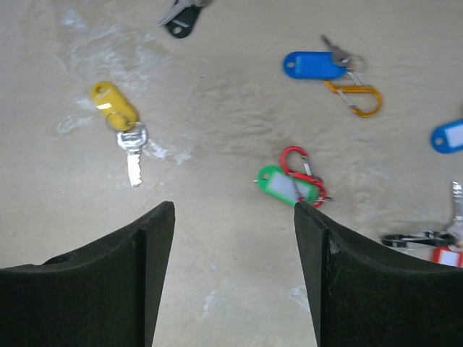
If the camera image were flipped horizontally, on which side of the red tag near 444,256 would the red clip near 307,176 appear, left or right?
Right
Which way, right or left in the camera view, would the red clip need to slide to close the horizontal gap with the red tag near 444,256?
Right
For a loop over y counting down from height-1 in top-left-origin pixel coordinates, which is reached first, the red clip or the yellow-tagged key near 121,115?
The red clip
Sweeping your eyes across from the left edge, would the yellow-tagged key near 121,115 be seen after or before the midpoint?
Before
